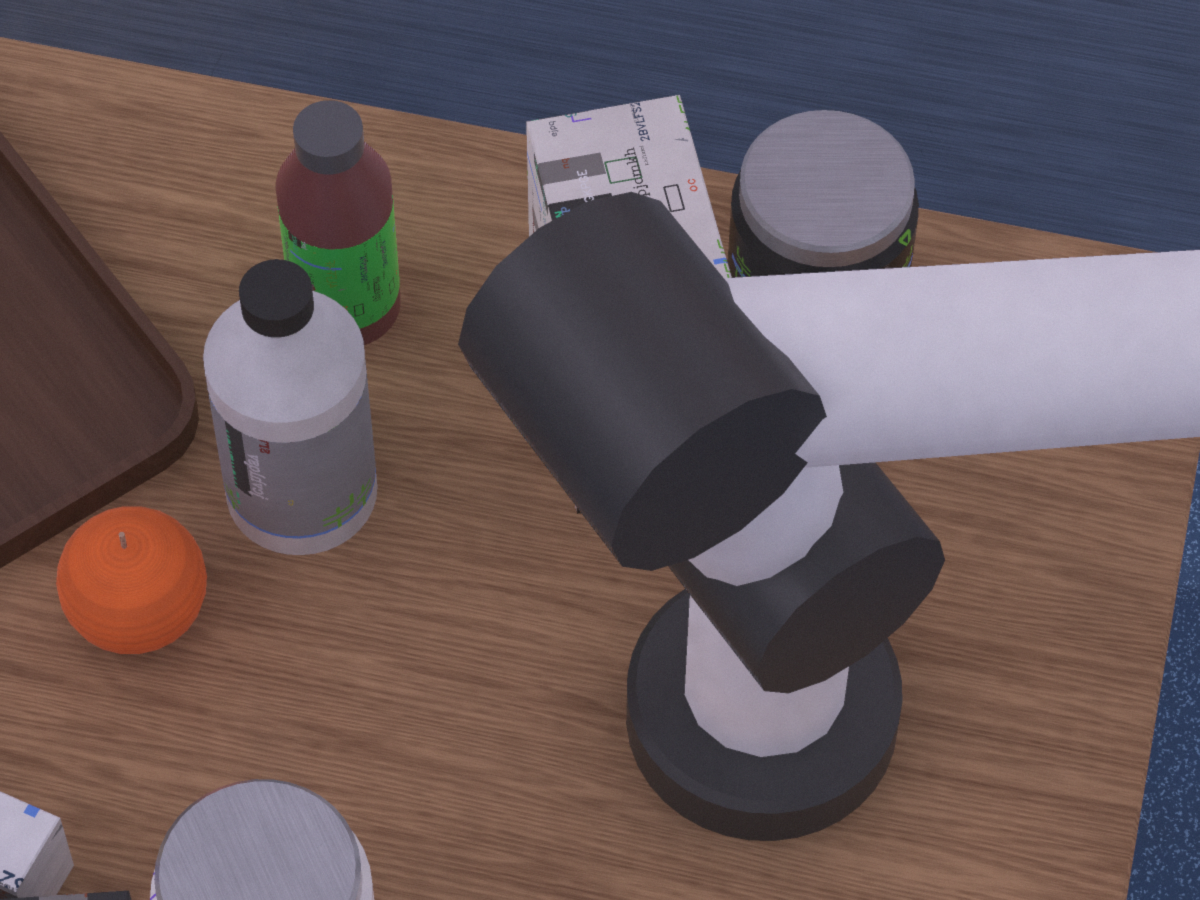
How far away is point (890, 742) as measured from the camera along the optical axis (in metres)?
1.510

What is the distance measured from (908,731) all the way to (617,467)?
39.1 centimetres

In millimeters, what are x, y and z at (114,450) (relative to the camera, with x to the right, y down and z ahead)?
(-218, 0, 1615)

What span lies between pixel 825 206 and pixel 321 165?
21.8cm

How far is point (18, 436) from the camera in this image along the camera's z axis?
161.9cm

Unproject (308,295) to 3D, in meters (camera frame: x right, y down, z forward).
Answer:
(-0.119, -0.063, 1.470)

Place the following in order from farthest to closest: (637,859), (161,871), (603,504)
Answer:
1. (637,859)
2. (161,871)
3. (603,504)

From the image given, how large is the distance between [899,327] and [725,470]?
8.1 cm

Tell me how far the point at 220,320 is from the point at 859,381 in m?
0.375

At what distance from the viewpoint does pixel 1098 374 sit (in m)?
1.265

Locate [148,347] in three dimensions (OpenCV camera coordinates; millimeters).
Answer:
(-206, -47, 1639)

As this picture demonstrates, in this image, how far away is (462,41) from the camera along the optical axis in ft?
6.745

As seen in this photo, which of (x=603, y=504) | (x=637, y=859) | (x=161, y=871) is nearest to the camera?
(x=603, y=504)

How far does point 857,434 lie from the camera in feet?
4.083

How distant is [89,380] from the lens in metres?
1.634

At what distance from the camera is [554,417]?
1.213 meters

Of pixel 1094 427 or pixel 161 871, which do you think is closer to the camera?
pixel 1094 427

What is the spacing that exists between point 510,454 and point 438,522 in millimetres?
47

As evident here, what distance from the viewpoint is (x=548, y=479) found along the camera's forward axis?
161.2cm

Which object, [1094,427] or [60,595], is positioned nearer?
[1094,427]

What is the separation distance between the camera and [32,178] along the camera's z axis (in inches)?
65.92

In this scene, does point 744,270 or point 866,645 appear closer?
point 866,645

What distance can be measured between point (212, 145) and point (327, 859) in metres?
0.450
